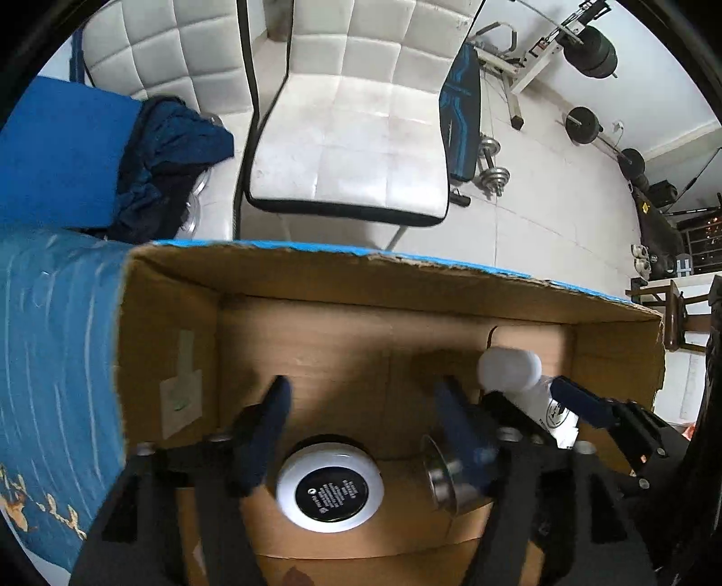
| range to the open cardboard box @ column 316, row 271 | 9.5 centimetres. |
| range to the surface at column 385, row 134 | 51.9 centimetres. |
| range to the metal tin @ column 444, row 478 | 13.7 centimetres. |
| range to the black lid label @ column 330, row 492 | 14.5 centimetres. |
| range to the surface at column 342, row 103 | 50.7 centimetres. |
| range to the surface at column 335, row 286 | 12.0 centimetres. |
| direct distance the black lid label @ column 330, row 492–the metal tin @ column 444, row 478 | 7.1 centimetres. |
